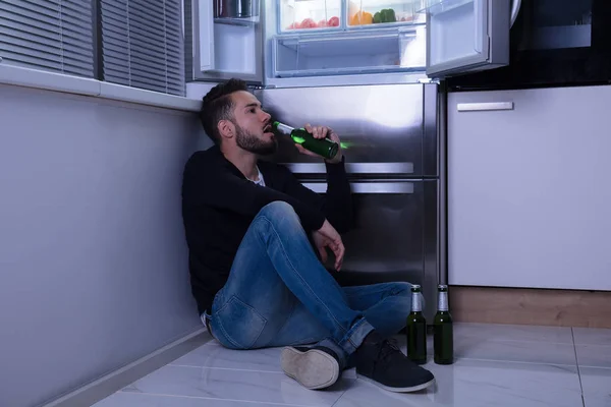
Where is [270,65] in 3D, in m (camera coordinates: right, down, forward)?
(-0.13, -0.53, 2.81)

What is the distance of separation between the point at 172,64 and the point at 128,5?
663mm

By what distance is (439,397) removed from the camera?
167 cm

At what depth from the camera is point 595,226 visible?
2.37 metres

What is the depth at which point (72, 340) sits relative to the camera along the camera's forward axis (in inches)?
62.6

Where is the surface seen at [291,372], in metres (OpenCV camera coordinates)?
(-0.03, 0.42, 1.81)

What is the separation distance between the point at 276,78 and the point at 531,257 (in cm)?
114

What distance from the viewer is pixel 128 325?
6.04 ft

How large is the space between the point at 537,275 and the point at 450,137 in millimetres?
532

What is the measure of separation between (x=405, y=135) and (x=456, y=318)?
0.67 meters

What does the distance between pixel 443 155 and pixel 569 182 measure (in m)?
0.41

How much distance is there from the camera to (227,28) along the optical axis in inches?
101

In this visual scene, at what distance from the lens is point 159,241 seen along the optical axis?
2.01m

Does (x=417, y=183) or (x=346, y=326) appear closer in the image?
(x=346, y=326)

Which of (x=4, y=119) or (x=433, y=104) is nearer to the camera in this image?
(x=4, y=119)

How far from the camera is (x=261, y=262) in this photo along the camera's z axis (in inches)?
76.5

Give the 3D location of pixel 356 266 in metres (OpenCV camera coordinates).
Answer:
(0.17, 0.20, 2.41)

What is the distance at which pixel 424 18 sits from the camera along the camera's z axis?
267 centimetres

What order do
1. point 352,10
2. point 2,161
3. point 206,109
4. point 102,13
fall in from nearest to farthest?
point 2,161 < point 206,109 < point 352,10 < point 102,13

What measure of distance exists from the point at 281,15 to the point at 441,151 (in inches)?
34.0

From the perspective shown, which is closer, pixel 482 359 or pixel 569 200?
pixel 482 359

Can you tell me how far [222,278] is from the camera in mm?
2092

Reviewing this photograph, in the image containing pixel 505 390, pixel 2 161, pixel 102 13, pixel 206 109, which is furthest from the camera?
pixel 102 13
